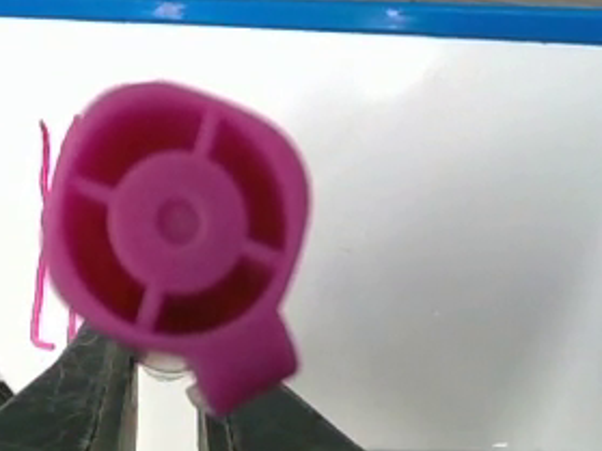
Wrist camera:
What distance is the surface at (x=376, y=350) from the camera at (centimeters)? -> 17.6 cm
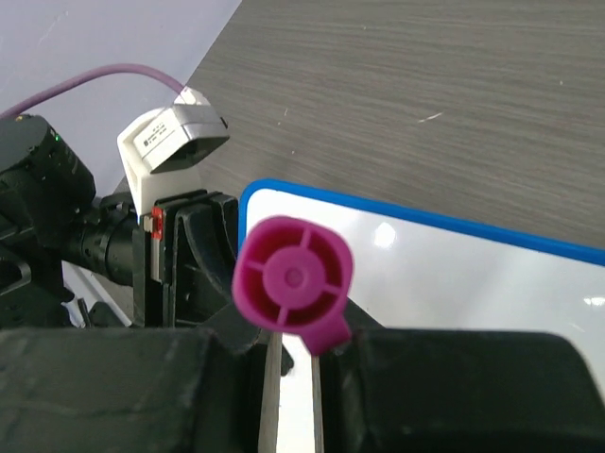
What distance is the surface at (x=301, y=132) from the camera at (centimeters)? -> 44.7 cm
